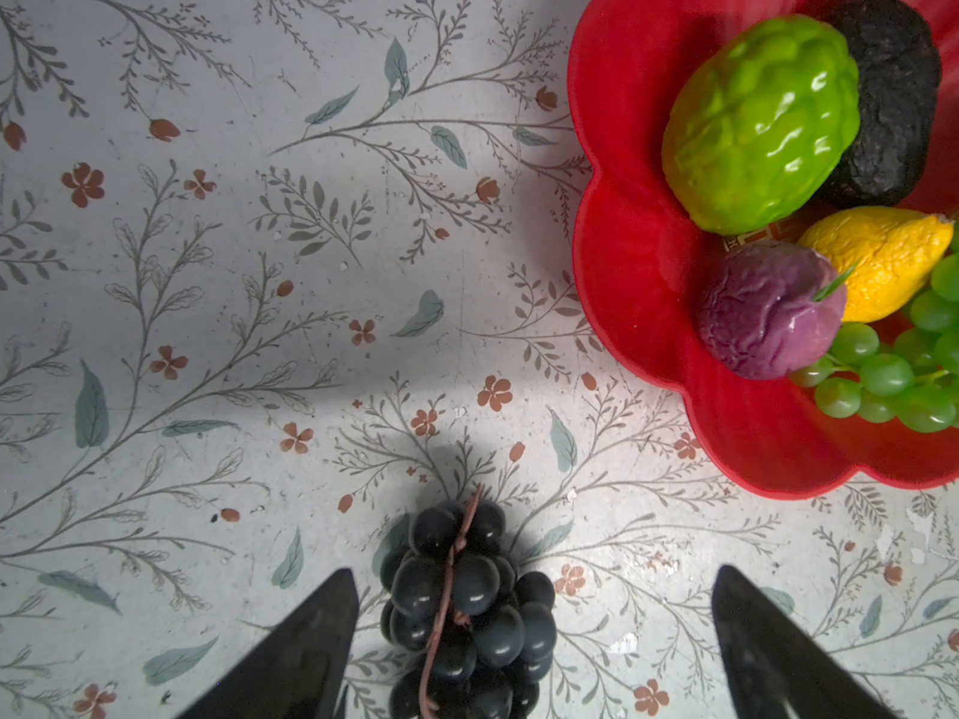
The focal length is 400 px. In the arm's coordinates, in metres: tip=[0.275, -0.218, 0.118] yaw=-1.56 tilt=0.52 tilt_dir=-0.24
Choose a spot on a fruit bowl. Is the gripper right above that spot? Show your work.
Fruit bowl: at (790, 453)
Spot straight below the gripper: (497, 478)
Offset right in the picture ≈ 0.128 m
Offset up in the picture ≈ 0.015 m
Picture right, in the arm's axes = (cos(yaw), sin(yaw)) = (cos(-1.56), sin(-1.56)) = (0.011, -1.000)
Picture up, in the arm's axes = (-sin(yaw), cos(yaw)) = (1.000, 0.011)
Move = offset right * picture right + offset up * picture up = 0.128 * (0.011, -1.000) + 0.015 * (1.000, 0.011) = (0.016, -0.128) m
Goal = tip + move = (0.275, -0.218) + (0.016, -0.128) = (0.291, -0.346) m
Length of the move = sqrt(0.016^2 + (-0.128)^2) = 0.129 m
Lined up (within 0.02 m)? 0.129 >= 0.02, so no
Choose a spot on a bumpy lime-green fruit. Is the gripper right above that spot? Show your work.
Bumpy lime-green fruit: at (762, 130)
Spot straight below the gripper: (497, 478)
Offset right in the picture ≈ 0.092 m
Offset up in the picture ≈ 0.131 m
Picture right, in the arm's axes = (cos(yaw), sin(yaw)) = (cos(-1.56), sin(-1.56)) = (0.011, -1.000)
Picture up, in the arm's axes = (-sin(yaw), cos(yaw)) = (1.000, 0.011)
Move = offset right * picture right + offset up * picture up = 0.092 * (0.011, -1.000) + 0.131 * (1.000, 0.011) = (0.132, -0.091) m
Goal = tip + move = (0.275, -0.218) + (0.132, -0.091) = (0.407, -0.309) m
Length of the move = sqrt(0.132^2 + (-0.091)^2) = 0.160 m
Lined up (within 0.02 m)? 0.160 >= 0.02, so no
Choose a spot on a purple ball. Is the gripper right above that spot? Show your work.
Purple ball: at (766, 331)
Spot straight below the gripper: (497, 478)
Offset right in the picture ≈ 0.105 m
Offset up in the picture ≈ 0.064 m
Picture right, in the arm's axes = (cos(yaw), sin(yaw)) = (cos(-1.56), sin(-1.56)) = (0.011, -1.000)
Picture up, in the arm's axes = (-sin(yaw), cos(yaw)) = (1.000, 0.011)
Move = offset right * picture right + offset up * picture up = 0.105 * (0.011, -1.000) + 0.064 * (1.000, 0.011) = (0.065, -0.104) m
Goal = tip + move = (0.275, -0.218) + (0.065, -0.104) = (0.340, -0.322) m
Length of the move = sqrt(0.065^2 + (-0.104)^2) = 0.123 m
Lined up (within 0.02 m)? 0.123 >= 0.02, so no
